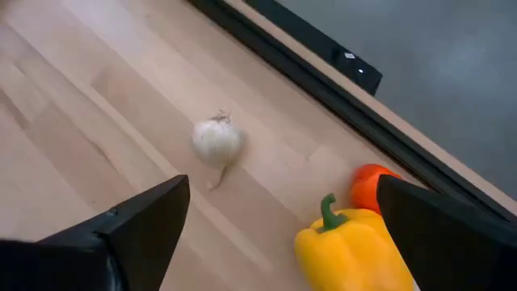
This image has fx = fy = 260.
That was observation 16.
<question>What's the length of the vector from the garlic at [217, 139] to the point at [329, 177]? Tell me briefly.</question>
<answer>~11.1 centimeters</answer>
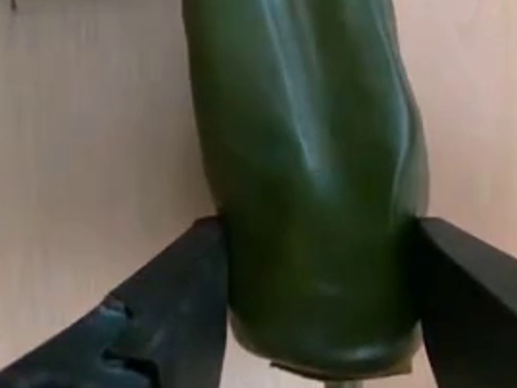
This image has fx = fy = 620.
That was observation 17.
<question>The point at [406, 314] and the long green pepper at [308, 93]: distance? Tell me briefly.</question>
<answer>Roughly 3.7 centimeters in a straight line.</answer>
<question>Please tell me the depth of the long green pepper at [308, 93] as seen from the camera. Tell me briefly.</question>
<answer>It's about 9.1 centimeters away.</answer>
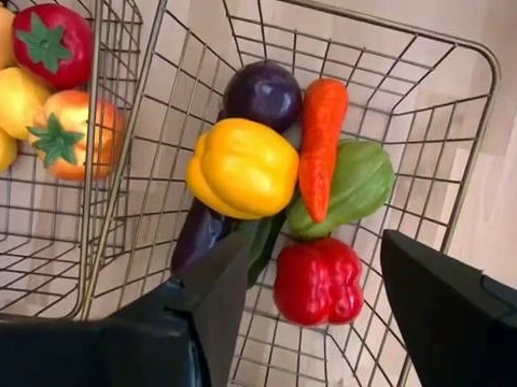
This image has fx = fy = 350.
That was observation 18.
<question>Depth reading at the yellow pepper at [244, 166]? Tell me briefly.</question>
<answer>I'd say 25.4 centimeters.</answer>
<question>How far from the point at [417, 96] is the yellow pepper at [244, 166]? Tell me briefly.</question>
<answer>They're about 19.2 centimeters apart.</answer>
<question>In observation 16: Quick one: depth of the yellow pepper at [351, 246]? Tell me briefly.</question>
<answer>The yellow pepper at [351, 246] sits about 18.0 centimeters away.</answer>
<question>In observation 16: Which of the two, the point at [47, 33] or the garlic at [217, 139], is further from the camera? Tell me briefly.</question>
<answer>The point at [47, 33] is more distant.</answer>
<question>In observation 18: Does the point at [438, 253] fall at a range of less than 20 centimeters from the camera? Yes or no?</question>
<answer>Yes.</answer>
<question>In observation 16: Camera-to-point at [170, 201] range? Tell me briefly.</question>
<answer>The point at [170, 201] sits about 8.8 centimeters away.</answer>
